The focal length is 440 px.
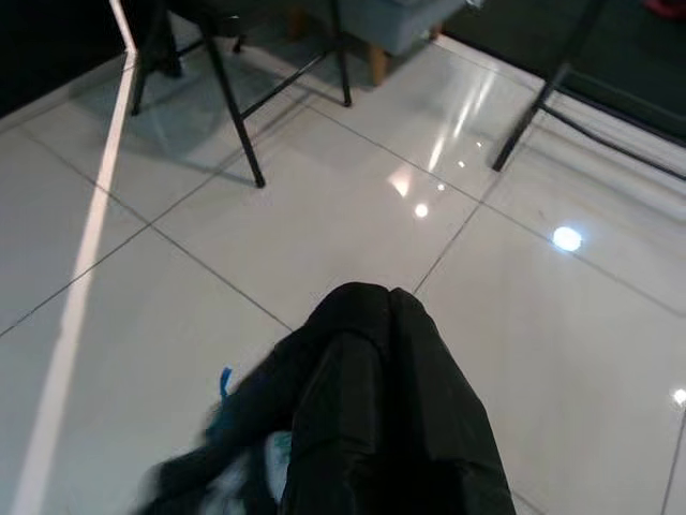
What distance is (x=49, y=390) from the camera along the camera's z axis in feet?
2.417

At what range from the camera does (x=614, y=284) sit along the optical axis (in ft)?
3.062

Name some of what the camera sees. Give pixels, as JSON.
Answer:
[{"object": "black garment", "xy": [398, 430]}]

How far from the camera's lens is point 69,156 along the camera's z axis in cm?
101.2

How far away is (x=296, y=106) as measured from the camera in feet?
3.818

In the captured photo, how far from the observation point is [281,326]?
82.6 centimetres

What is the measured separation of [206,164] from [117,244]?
27.3cm

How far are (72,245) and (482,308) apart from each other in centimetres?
84.9

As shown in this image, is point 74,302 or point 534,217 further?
point 534,217

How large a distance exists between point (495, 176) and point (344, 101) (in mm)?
451

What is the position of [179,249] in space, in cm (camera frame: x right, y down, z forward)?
(-34.9, -1.7, 90.3)

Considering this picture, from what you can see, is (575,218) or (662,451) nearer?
(662,451)

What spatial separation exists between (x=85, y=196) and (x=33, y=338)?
12.93 inches

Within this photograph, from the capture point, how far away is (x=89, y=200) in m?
0.950

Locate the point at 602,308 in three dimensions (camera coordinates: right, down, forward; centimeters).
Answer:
(53.0, 10.6, 89.9)

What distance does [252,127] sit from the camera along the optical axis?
1108 mm

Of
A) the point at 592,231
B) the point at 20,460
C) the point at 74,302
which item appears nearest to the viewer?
the point at 20,460

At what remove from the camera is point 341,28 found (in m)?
1.130
